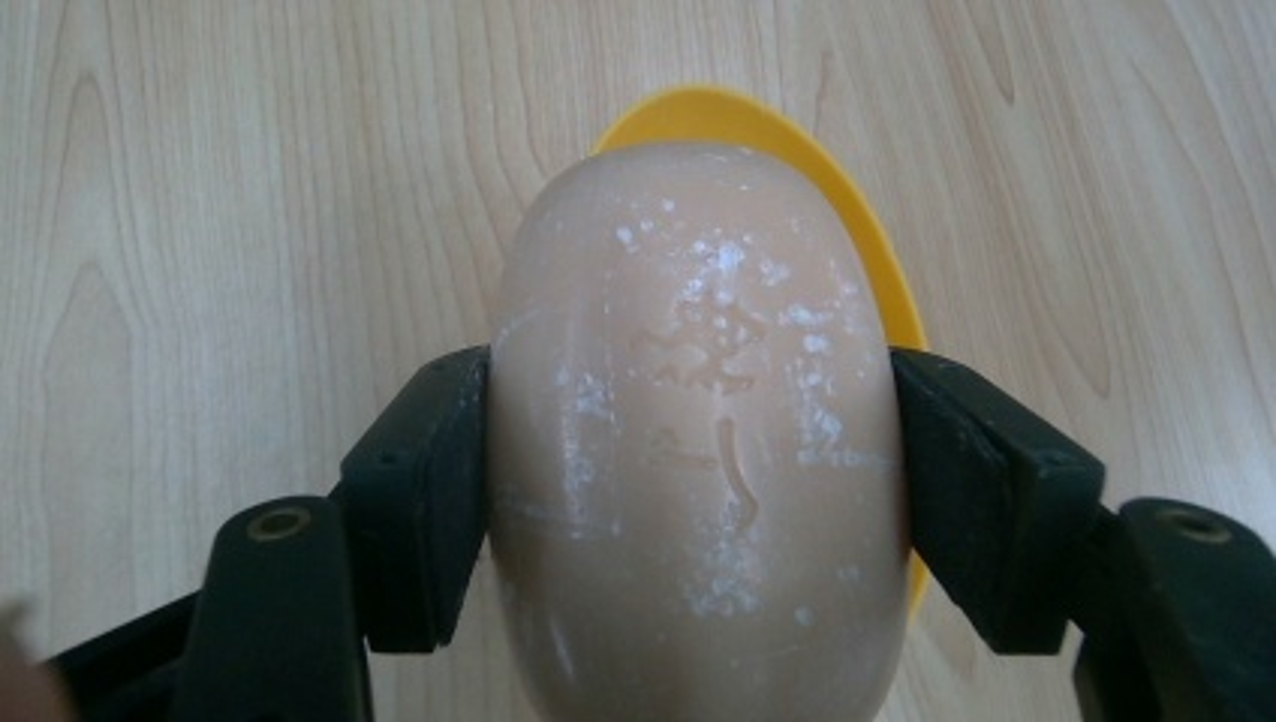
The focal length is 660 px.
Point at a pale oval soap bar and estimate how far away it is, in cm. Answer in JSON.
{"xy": [696, 464], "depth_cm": 6.9}
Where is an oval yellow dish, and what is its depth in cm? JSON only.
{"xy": [711, 112], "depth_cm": 15.4}
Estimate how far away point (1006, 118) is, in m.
0.211
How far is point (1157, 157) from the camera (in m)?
0.211
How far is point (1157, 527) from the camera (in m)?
0.061
